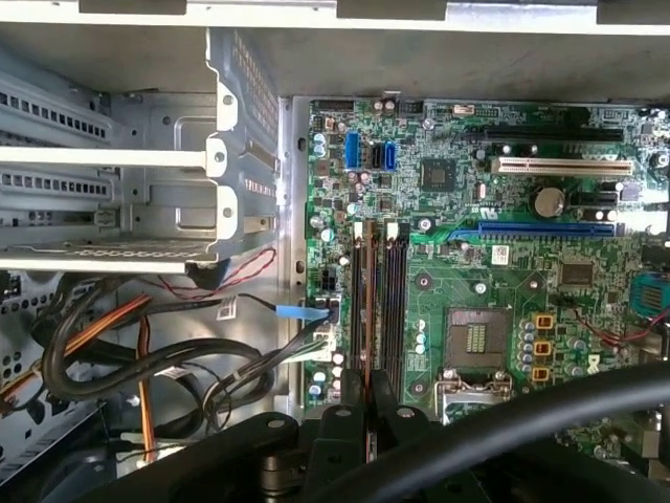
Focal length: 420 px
<question>what is distance of the metal drive cage near column 137, row 178 to the camera
Use m. No need to be exact. Leave out the unit.</question>
<answer>0.29</answer>
<question>what is distance of the spot at column 20, row 74 to the camera
Use m. No need to be exact. Leave out the unit.</question>
<answer>0.20</answer>
<question>what is distance of the spot at column 121, row 192 to the camera
Use m. No need to be exact. Leave out the unit.</question>
<answer>0.29</answer>
<question>what is distance of the spot at column 146, row 413 to the camera
Use m. No need to be exact. Leave out the unit.</question>
<answer>0.23</answer>
<question>what is distance of the spot at column 590, row 220 to the camera
Use m. No need to be exact. Leave out the unit.</question>
<answer>0.27</answer>
